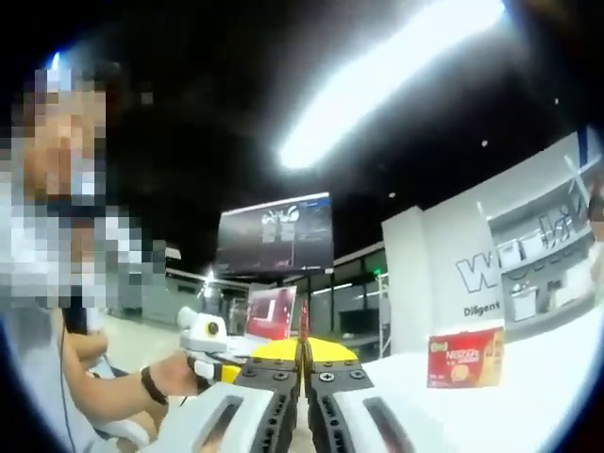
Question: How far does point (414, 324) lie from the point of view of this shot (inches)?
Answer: 86.4

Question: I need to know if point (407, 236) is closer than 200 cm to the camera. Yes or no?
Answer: No.

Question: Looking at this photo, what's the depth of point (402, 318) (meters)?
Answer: 2.356

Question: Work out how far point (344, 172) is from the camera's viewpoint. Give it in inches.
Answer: 87.2

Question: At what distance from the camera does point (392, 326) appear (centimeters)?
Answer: 244.1

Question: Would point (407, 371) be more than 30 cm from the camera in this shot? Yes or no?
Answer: Yes.

